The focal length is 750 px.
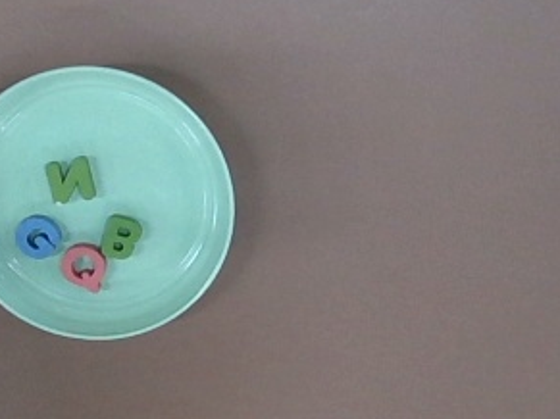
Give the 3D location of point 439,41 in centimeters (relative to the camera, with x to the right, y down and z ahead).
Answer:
(11.0, -11.6, 52.4)

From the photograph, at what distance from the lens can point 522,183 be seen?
55.5 cm

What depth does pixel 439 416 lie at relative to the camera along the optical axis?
0.604 meters

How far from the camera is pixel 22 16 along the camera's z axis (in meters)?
0.500

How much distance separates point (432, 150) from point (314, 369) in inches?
7.56

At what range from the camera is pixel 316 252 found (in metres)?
0.559

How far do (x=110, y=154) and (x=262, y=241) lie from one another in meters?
0.128

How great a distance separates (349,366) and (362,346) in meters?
0.019

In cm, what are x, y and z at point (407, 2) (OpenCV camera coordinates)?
(8.6, -14.1, 51.5)

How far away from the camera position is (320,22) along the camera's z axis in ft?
1.689

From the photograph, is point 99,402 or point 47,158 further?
point 99,402

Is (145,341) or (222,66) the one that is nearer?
(222,66)

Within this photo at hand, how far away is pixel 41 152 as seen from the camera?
1.706 feet

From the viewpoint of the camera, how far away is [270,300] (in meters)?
0.567

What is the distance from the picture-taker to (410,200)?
553mm

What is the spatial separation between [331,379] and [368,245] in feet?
0.374

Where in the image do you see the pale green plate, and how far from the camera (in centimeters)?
(179, 172), 53.1 centimeters

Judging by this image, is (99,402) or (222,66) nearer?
(222,66)
